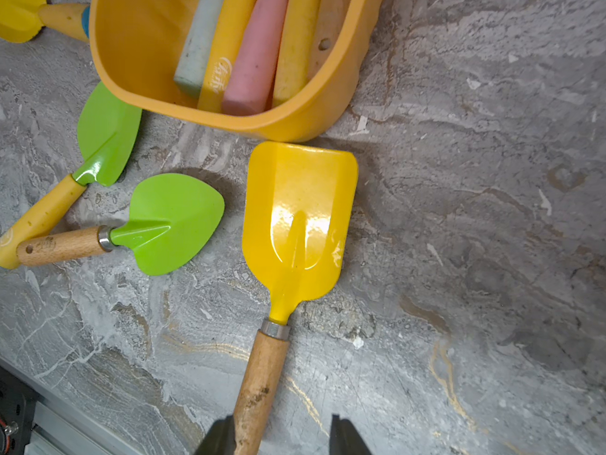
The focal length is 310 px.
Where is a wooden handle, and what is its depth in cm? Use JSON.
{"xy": [270, 350], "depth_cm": 19.1}
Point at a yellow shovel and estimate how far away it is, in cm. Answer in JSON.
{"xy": [300, 180], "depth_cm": 18.8}
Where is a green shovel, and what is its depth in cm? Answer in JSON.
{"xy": [177, 207], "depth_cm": 23.7}
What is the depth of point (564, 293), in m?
0.153
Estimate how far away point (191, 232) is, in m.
0.229
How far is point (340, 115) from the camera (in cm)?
18.4
